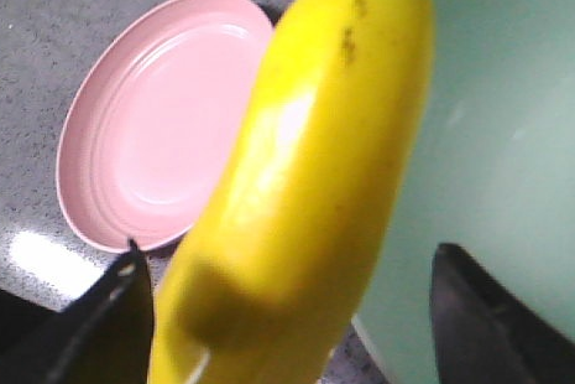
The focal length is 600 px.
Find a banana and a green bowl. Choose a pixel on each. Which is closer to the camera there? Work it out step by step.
Banana: at (260, 291), depth ≈ 11.1 cm
Green bowl: at (540, 171), depth ≈ 26.9 cm
Comparison: 11.1 < 26.9
Closer to the camera: banana
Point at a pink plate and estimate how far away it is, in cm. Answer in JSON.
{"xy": [158, 107], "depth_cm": 44.9}
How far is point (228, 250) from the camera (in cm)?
11.4
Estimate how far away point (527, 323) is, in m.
0.08
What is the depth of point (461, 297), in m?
0.09
